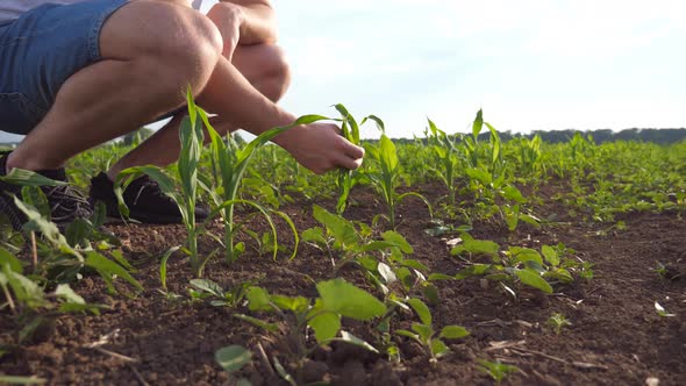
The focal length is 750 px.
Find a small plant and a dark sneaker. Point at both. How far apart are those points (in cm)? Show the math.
Small plant: at (349, 240), depth ≈ 119.2 cm
Dark sneaker: at (141, 201), depth ≈ 154.2 cm
Offset across the image ≈ 42.7 cm
Depth offset = 154.2 - 119.2 = 35.0 cm
Distance = √(offset across the image² + depth offset²) = √(42.7² + 35.0²) = 55.2 cm
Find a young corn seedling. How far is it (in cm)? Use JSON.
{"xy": [185, 178], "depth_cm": 115.1}
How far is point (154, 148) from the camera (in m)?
1.692
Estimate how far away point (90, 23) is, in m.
1.304
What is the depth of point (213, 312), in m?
1.070
